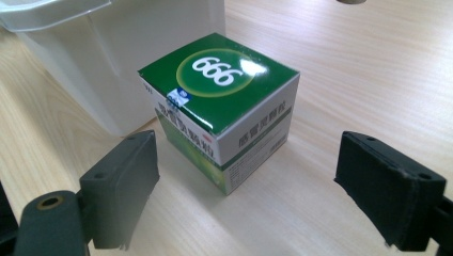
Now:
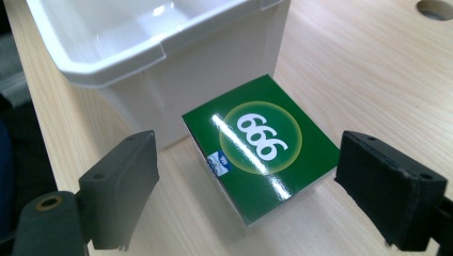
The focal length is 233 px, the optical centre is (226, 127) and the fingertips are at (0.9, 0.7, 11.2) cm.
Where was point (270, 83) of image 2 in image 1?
[219, 38]
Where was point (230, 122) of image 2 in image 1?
[185, 66]
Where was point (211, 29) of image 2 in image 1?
out of view
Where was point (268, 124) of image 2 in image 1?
[222, 61]
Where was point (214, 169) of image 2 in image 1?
[174, 102]
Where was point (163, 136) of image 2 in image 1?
[126, 117]
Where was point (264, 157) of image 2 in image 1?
[222, 83]
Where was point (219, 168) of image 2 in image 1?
[180, 100]
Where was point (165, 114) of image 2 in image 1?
[122, 83]
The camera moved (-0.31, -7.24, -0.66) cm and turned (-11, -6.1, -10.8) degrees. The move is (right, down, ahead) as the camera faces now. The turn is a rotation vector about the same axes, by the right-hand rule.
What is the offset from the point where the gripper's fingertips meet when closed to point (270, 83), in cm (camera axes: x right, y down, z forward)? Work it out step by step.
In image 1: (219, 38)
Lens distortion: small
With the camera's turn undone = (219, 38) rotated by (11, 6.1, 10.8) degrees = (267, -16)
Parallax in y = -16 - 83 = -99 px
Pixels from centre = -16 - 127 = -143 px
Depth = (focal length * move down - pixels from centre * move ahead) / parallax = (233 * (-7.24) - (-143) * (-0.66)) / (-99) = (-1686.92 - 94.38) / (-99) = -1781.3 / (-99) = 18.0 cm
Right of the camera = (x - centre x) * depth / focal length = (270 - 226) * 18.0 / 233 = 3.4 cm
Down from the camera = (y - centre y) * depth / focal length = (83 - 127) * 18.0 / 233 = -3.4 cm
Offset = (right, down, depth) - fingertips = (3.4, -3.4, 18.0) - (0.9, 0.7, 11.2) = (2.5, -4.1, 6.8) cm
Between the fingers? no
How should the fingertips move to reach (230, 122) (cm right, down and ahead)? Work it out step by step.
In image 1: (185, 66)
Lens distortion: small
With the camera's turn undone = (185, 66) rotated by (11, 6.1, 10.8) degrees = (225, 11)
Parallax in y = 11 - 122 = -111 px
Pixels from centre = 11 - 127 = -116 px
Depth = (focal length * move down - pixels from centre * move ahead) / parallax = (233 * (-7.24) - (-116) * (-0.66)) / (-111) = (-1686.92 - 76.56) / (-111) = -1763.48 / (-111) = 15.9 cm
Right of the camera = (x - centre x) * depth / focal length = (230 - 226) * 15.9 / 233 = 0.3 cm
Down from the camera = (y - centre y) * depth / focal length = (122 - 127) * 15.9 / 233 = -0.3 cm
Offset = (right, down, depth) - fingertips = (0.3, -0.3, 15.9) - (0.9, 0.7, 11.2) = (-0.6, -1.0, 4.7) cm
Between the fingers? no
